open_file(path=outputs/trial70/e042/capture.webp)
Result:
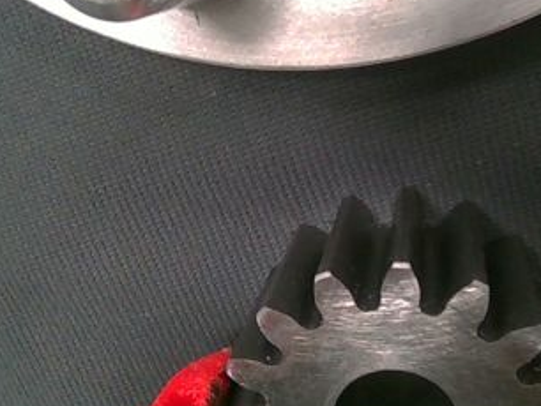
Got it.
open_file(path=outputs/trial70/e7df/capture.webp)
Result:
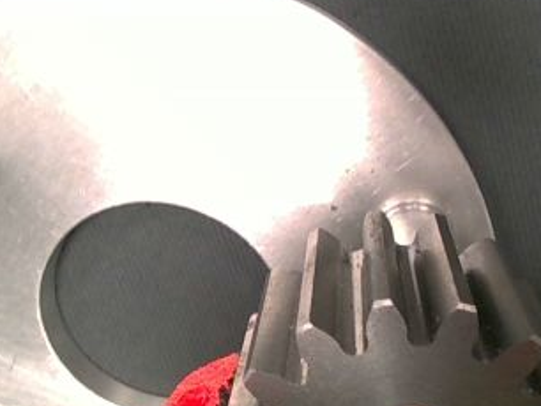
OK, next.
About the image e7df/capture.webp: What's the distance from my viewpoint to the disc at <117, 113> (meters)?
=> 0.122 m
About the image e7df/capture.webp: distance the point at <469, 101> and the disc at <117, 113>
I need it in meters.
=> 0.062 m
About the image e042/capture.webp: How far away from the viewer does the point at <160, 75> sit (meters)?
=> 0.094 m
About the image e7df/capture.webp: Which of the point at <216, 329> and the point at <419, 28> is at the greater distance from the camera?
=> the point at <216, 329>
